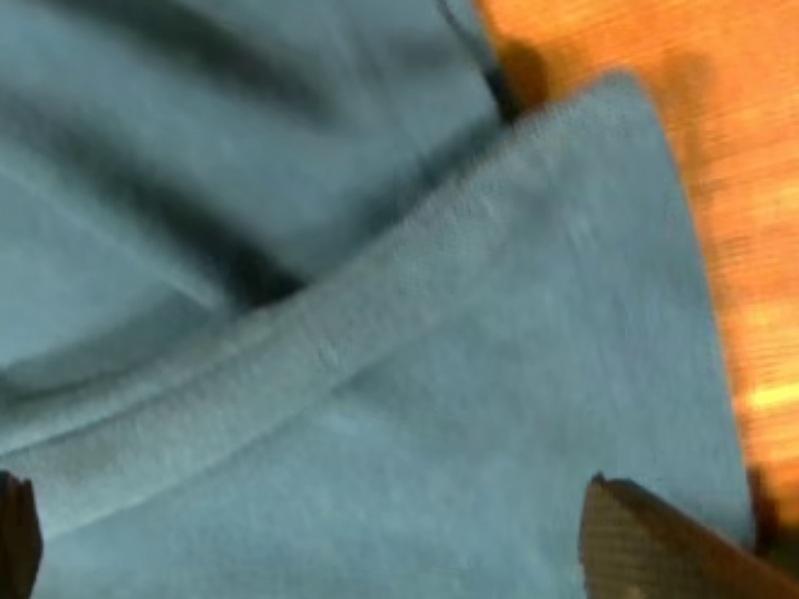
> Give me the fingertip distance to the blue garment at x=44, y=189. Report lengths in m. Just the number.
0.135
